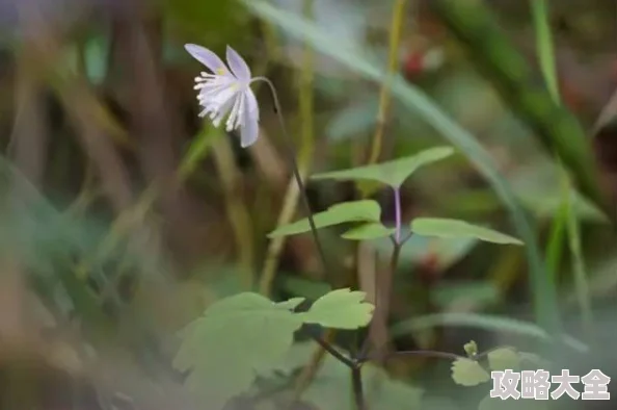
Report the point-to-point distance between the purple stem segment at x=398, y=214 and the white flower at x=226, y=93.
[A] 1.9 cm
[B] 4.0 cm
B
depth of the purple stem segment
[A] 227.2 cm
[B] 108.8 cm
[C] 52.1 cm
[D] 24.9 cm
D
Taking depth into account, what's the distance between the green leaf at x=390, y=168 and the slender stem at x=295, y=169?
1.9 cm
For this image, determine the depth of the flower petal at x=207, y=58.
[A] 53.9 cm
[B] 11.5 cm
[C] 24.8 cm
C
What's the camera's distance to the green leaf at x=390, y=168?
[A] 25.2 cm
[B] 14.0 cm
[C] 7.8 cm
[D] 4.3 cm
A
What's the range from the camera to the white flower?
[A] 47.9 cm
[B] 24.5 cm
B
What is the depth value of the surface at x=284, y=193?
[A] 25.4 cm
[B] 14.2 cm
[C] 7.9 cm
A
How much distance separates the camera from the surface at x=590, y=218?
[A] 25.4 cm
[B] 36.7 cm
A
